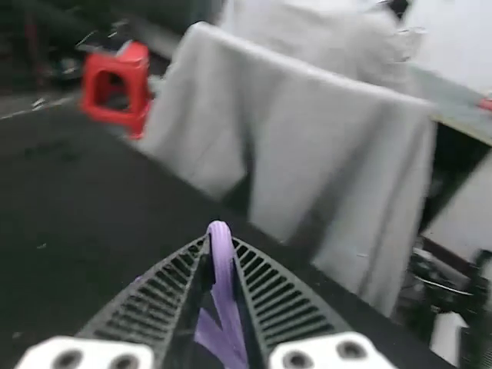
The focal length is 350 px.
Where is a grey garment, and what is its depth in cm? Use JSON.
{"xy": [337, 146], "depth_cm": 64.9}
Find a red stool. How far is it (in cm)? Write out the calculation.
Position in the image: (128, 65)
Opposite edges: (83, 87), (148, 91)
Size in the image = sqrt((148 - 83)^2 + (91 - 87)^2) = 65 px
Physical size: about 30.1 cm
Distance from the camera = focal length * physical size / size in the image = 350 * 30.1 / 65 = 162.1 cm
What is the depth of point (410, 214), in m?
0.718
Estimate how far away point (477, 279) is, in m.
1.476
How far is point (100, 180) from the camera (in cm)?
58.4
